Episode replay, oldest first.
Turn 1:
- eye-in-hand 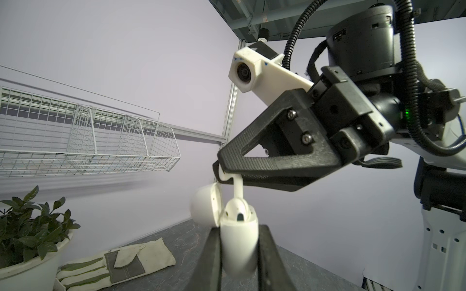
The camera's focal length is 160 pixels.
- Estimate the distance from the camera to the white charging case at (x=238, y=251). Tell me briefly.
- Somewhere near 76 millimetres.
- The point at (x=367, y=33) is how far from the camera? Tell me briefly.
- Maybe 148 millimetres.
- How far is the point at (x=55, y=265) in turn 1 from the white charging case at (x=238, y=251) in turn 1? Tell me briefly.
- 451 millimetres or so.
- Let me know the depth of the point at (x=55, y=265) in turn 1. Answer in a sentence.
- That's 311 millimetres.
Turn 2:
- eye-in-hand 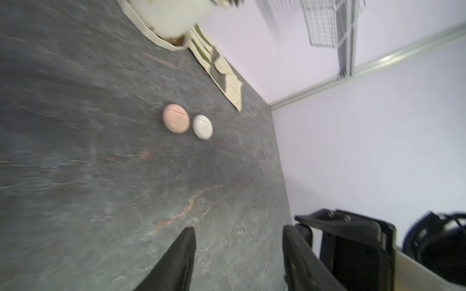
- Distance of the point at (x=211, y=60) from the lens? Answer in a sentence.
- That's 466 millimetres.
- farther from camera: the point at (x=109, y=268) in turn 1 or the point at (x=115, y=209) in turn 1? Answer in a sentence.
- The point at (x=115, y=209) in turn 1 lies farther out.
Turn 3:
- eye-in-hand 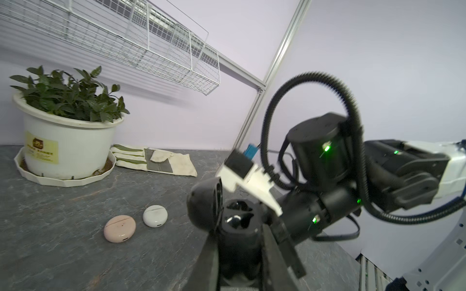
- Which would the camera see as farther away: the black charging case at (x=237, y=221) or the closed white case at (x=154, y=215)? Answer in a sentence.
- The closed white case is further away.
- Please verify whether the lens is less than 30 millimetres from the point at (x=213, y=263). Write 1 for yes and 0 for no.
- 0
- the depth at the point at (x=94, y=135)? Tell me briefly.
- Roughly 337 millimetres.
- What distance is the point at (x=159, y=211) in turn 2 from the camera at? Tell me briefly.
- 240 millimetres or so.
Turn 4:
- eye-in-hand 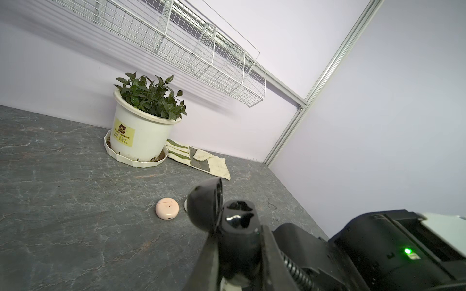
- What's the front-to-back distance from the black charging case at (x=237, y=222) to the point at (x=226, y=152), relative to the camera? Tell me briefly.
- Estimated 748 millimetres.
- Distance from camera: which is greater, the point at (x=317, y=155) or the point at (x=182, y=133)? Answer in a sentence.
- The point at (x=317, y=155), it's more distant.
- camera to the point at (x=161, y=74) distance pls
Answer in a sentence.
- The camera is 527 millimetres from the point at (x=161, y=74).
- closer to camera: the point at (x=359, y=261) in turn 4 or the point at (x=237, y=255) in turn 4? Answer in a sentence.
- The point at (x=237, y=255) in turn 4 is nearer the lens.
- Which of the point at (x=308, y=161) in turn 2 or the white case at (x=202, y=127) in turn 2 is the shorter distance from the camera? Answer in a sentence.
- It looks like the white case at (x=202, y=127) in turn 2 is nearer.
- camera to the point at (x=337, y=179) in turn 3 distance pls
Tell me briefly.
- Roughly 179 millimetres from the viewpoint.
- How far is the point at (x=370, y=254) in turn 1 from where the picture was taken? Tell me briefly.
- 618 millimetres from the camera.
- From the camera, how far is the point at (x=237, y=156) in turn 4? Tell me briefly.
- Looks like 889 millimetres.
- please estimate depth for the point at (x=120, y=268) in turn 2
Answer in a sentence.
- I'd estimate 186 millimetres.
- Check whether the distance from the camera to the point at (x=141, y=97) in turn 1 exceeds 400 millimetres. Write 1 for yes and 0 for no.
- 1
